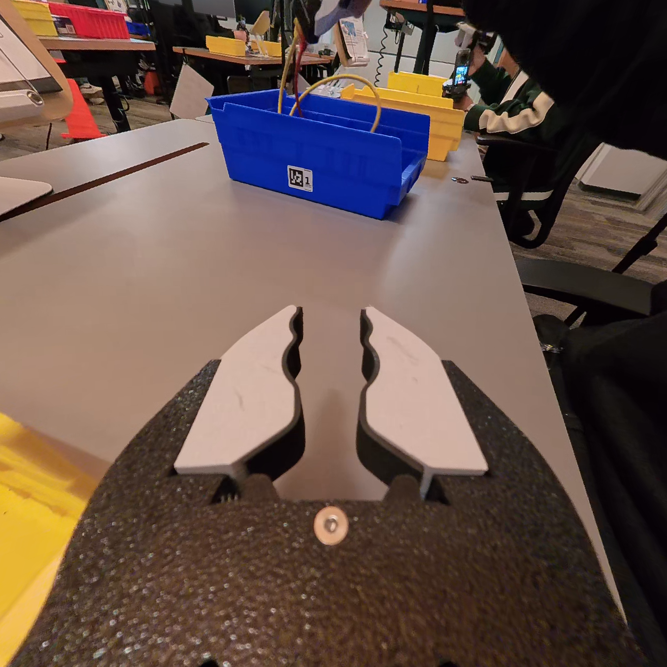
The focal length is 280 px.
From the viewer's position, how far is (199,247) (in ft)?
1.04

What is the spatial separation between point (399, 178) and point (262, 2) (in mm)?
6834

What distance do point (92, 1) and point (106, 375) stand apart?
6482mm

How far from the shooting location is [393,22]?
224.5 cm

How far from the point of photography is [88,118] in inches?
97.84

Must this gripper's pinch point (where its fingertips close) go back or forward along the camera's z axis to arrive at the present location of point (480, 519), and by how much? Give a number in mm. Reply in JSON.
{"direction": "back", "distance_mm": 90}

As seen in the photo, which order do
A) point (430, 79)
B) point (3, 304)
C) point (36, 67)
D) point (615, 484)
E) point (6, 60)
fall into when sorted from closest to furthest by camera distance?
point (615, 484)
point (3, 304)
point (6, 60)
point (36, 67)
point (430, 79)

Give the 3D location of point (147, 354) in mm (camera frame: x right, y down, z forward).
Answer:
(-140, 16, 211)

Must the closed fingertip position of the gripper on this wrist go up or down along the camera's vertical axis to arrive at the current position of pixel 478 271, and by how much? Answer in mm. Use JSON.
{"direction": "up", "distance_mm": 65}

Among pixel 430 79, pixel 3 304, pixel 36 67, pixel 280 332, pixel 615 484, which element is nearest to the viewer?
pixel 280 332

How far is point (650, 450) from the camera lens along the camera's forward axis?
0.657 ft

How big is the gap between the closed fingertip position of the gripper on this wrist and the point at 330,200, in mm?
331

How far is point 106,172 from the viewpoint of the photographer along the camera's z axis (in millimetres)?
432

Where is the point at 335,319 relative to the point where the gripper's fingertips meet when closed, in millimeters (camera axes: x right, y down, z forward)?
(2, -2, 114)

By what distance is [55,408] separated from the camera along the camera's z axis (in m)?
0.18

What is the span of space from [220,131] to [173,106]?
3.41m

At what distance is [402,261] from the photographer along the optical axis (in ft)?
1.11

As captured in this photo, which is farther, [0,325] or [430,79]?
[430,79]

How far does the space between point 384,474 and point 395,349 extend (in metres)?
0.04

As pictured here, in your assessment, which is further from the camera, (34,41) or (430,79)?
(430,79)

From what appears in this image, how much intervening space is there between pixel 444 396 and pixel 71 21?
8.226 ft

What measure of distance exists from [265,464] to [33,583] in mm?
140

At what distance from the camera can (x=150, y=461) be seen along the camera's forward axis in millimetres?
63

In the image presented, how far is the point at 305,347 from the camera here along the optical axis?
23.1 cm

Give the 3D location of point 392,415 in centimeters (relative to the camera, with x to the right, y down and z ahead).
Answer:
(1.5, 2.2, 7.4)

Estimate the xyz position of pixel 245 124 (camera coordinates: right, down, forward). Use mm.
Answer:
(-121, -286, 384)

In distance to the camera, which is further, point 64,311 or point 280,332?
point 64,311
